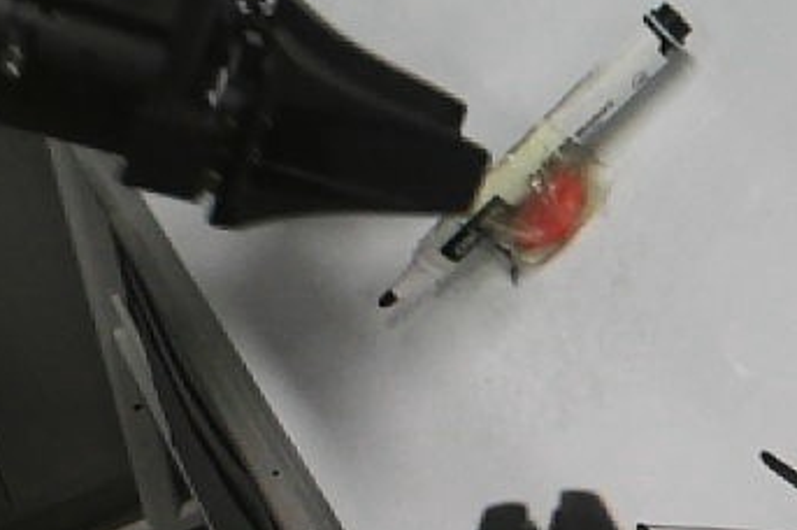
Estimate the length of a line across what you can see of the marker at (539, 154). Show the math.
Real span ≈ 14.4 cm
Opposite edges: (385, 307), (679, 17)
Apparent span = √((679 - 385)² + (307 - 17)²) = 413 px
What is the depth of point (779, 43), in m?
0.336
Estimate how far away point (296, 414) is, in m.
0.415
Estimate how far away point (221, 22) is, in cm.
28.1
